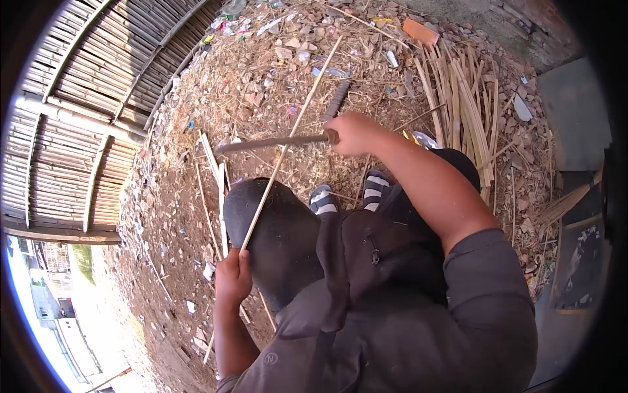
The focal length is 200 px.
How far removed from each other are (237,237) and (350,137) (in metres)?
0.305

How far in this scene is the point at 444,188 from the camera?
244mm

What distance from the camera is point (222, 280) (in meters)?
0.341

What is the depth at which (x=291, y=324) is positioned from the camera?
285 millimetres

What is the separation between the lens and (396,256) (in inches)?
8.98

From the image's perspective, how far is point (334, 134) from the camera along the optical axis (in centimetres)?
38.2

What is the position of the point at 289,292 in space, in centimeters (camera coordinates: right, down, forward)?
(-4.8, 22.1, 40.9)

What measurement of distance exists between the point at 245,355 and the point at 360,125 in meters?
0.517

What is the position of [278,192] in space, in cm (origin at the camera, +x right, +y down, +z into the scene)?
(-6.9, -0.2, 42.7)

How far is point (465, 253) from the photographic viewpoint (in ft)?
0.634

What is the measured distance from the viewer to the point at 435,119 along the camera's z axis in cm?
65.2

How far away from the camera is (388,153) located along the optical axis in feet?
1.080

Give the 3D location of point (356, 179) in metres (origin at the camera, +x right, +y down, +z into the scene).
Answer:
(0.174, -0.054, 0.765)

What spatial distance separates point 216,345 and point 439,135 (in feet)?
3.107

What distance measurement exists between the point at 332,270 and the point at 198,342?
1.228 m

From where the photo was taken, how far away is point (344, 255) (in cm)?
27.1
